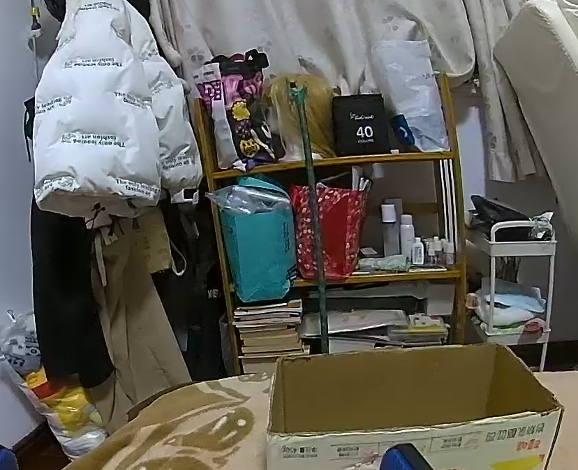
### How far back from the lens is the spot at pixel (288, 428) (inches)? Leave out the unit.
16.7

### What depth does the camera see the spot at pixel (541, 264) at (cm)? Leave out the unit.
125.0

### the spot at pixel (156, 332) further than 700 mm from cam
Yes

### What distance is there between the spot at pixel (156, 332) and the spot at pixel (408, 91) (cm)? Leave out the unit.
96.7

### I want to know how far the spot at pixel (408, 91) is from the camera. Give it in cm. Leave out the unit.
112.0

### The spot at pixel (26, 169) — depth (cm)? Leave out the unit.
117.4

